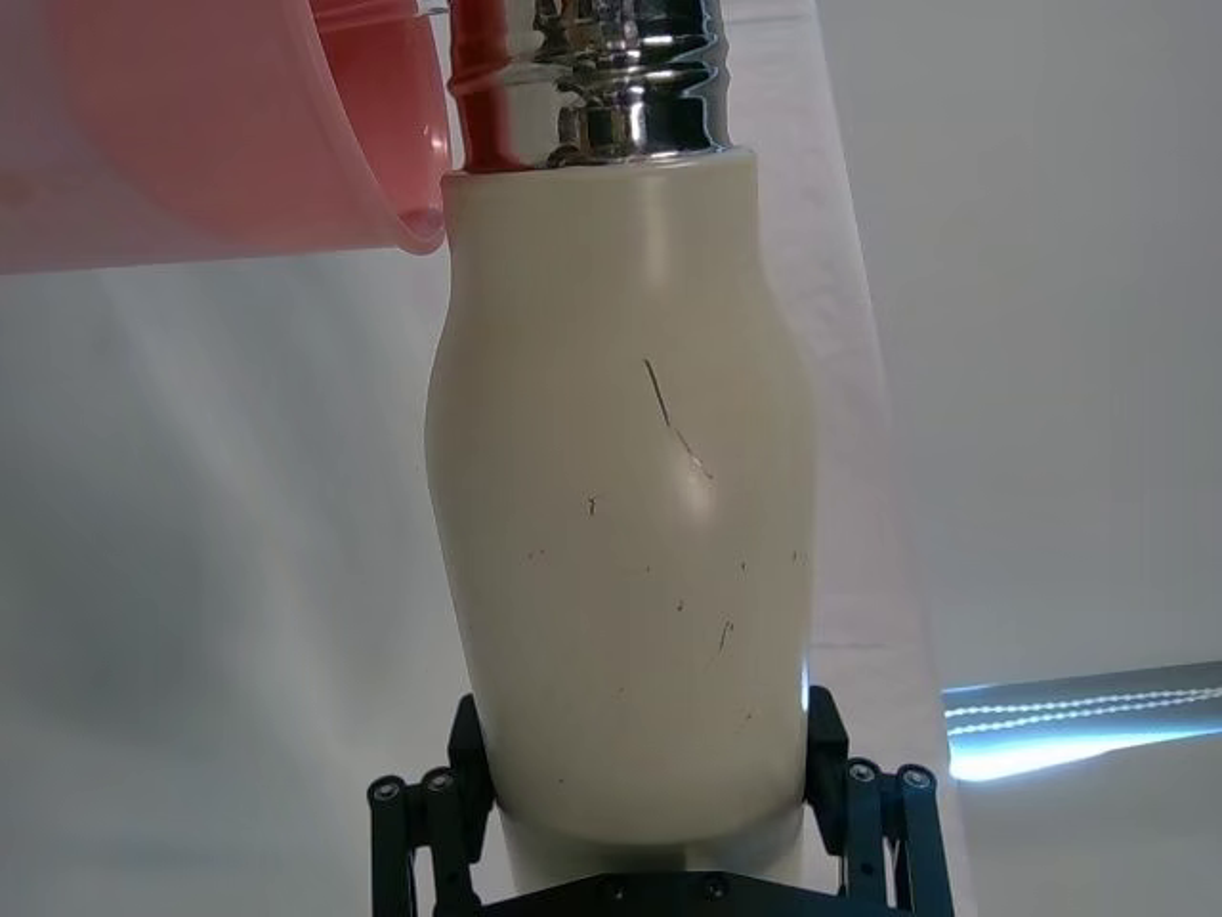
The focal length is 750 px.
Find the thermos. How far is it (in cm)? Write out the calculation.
Location: (627, 516)
Edge pixels: (426, 426), (814, 426)
Size in pixels = 814 − 426 = 388 px
Physical size ≈ 6.0 cm
Depth = focal length × physical size ÷ size in pixels = 750 × 6.0 ÷ 388 = 11.6 cm
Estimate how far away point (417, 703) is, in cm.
31.5
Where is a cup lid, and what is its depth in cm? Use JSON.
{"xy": [212, 136], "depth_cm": 8.8}
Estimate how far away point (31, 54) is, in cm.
8.4
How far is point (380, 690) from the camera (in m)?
0.279
